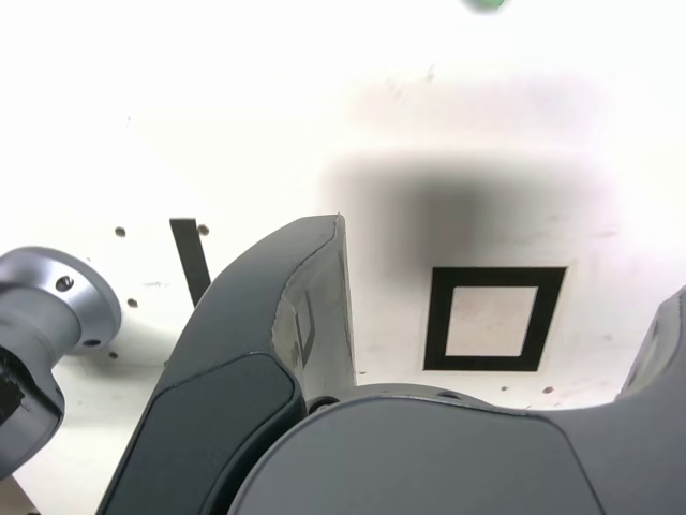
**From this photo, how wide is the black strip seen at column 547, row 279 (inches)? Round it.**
Just about 4 in.

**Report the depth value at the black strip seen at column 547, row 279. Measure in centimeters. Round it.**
Its depth is about 31 cm.

